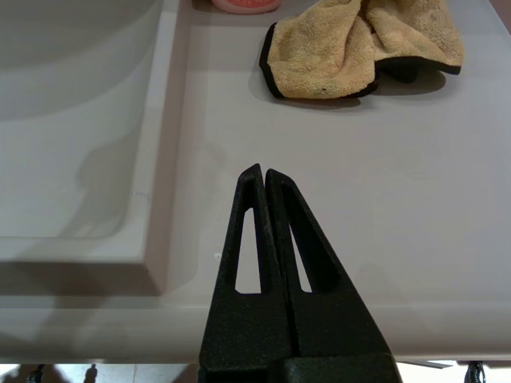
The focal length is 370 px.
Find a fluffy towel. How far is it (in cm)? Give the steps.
Pixel: (371, 29)
Opposite edges: (260, 62), (451, 18)
Size in the image = √((451 - 260)² + (62 - 18)²) = 196 px
Real size ≈ 18.2 cm
Depth = focal length × real size / size in the image = 370 × 18.2 / 196 = 34.4 cm
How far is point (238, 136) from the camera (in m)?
0.333
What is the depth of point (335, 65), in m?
0.333
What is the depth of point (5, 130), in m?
0.396
